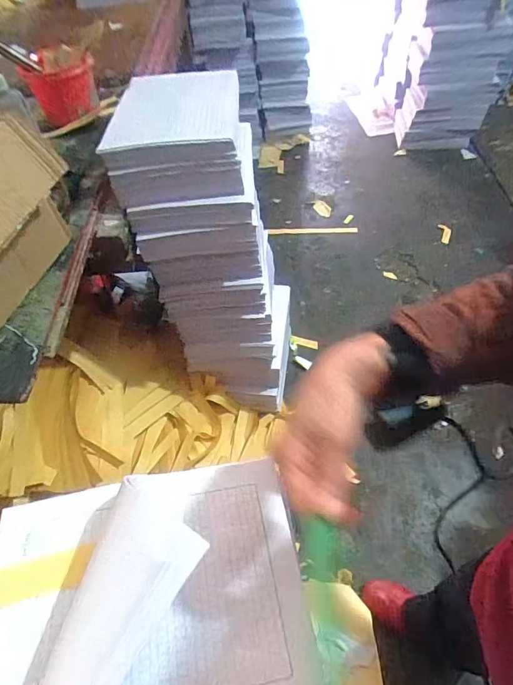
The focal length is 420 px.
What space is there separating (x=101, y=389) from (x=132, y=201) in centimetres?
55.1

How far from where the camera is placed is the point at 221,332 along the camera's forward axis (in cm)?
120.2

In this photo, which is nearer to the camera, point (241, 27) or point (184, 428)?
point (184, 428)

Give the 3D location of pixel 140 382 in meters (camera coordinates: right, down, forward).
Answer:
(-0.356, 0.124, 1.300)

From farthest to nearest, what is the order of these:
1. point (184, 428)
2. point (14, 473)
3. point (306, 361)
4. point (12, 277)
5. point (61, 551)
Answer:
point (306, 361) → point (184, 428) → point (14, 473) → point (12, 277) → point (61, 551)

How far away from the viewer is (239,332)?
1204 millimetres

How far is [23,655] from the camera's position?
1.048ft

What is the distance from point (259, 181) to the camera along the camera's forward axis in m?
2.409

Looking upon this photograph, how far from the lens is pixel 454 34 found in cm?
209.9

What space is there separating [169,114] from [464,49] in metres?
1.897

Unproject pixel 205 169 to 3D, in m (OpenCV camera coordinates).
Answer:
(-0.102, -0.345, 0.850)

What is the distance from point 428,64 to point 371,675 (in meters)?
2.554

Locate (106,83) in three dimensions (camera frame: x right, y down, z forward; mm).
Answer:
(-445, -769, 1261)

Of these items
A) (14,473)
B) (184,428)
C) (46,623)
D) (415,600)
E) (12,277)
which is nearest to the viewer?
(46,623)

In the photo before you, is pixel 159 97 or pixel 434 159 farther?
pixel 434 159

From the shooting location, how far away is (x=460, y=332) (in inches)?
13.23

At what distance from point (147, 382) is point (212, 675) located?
1058 mm

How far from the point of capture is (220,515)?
1.259ft

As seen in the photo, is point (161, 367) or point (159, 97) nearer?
point (159, 97)

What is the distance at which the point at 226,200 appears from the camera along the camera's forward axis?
0.890m

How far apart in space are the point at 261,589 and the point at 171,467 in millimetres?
944

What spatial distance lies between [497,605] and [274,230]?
1.902 m

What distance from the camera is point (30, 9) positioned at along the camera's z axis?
6.304ft
